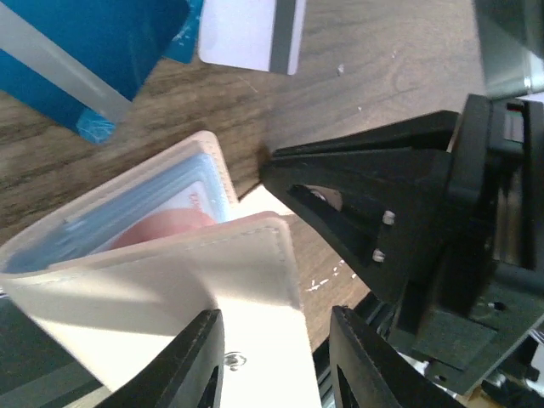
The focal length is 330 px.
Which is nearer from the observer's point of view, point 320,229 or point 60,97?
point 60,97

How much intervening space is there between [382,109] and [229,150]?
0.14 meters

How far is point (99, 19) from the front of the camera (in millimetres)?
90

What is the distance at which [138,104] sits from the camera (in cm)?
10.6

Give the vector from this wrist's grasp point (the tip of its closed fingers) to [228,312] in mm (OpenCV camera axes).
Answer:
(-15, -2, 7)

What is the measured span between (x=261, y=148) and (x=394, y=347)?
0.10 meters

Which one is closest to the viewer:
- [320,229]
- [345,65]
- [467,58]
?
[320,229]

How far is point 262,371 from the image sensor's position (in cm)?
12.1

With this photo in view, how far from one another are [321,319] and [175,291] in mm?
205

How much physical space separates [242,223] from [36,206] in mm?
61

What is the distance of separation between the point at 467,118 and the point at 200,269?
104 millimetres

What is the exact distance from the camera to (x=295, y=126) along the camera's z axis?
168mm

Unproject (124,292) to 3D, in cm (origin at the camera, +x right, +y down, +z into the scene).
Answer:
(-4.2, 2.4, 9.3)

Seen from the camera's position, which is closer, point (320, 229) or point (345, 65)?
point (320, 229)

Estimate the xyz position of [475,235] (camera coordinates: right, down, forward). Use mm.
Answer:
(61, 8, 100)

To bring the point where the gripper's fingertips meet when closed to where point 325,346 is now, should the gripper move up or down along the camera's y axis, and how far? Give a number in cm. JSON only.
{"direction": "down", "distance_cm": 9.4}

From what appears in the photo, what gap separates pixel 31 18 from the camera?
0.08 metres

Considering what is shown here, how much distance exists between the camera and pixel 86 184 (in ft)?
0.34

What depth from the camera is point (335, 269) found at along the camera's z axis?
0.863 feet

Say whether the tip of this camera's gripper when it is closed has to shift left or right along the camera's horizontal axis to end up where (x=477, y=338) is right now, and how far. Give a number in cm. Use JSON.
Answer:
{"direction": "right", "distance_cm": 5.3}

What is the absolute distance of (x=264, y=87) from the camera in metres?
0.14

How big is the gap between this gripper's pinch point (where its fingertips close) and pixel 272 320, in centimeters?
1.1

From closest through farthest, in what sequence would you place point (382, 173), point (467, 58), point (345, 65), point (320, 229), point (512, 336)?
point (512, 336) < point (382, 173) < point (320, 229) < point (345, 65) < point (467, 58)

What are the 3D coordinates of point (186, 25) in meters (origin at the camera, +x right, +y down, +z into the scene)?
(-0.029, -0.059, 0.108)

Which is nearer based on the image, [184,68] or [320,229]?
[184,68]

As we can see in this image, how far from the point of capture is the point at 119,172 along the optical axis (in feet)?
0.36

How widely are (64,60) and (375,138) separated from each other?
0.11 metres
